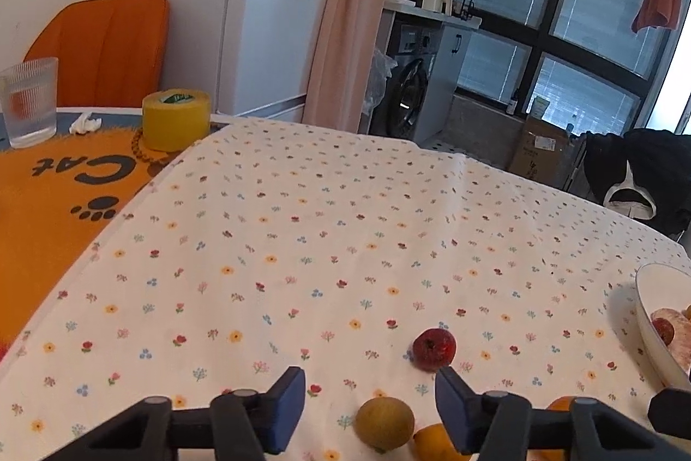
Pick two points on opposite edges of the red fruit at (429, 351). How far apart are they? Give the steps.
Actual span ≈ 2.7 cm
Edges: (412, 361), (454, 338)
Span in pixels = √((454 − 412)² + (361 − 338)²) = 48 px
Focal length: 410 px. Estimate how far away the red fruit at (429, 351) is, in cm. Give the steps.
Distance from the camera = focal length × actual span / span in pixels = 410 × 2.7 / 48 = 23.1 cm
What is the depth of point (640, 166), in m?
1.020
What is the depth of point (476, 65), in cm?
250.5
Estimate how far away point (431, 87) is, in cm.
210.1
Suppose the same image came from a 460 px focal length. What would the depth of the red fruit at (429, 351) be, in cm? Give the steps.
Distance from the camera = focal length × actual span / span in pixels = 460 × 2.7 / 48 = 25.9 cm
